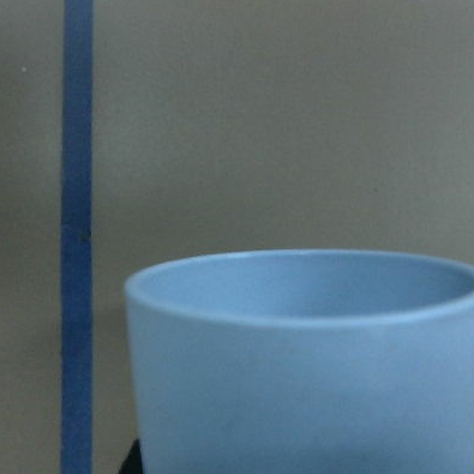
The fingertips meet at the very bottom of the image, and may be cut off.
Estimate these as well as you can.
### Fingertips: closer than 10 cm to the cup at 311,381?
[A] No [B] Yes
[B] Yes

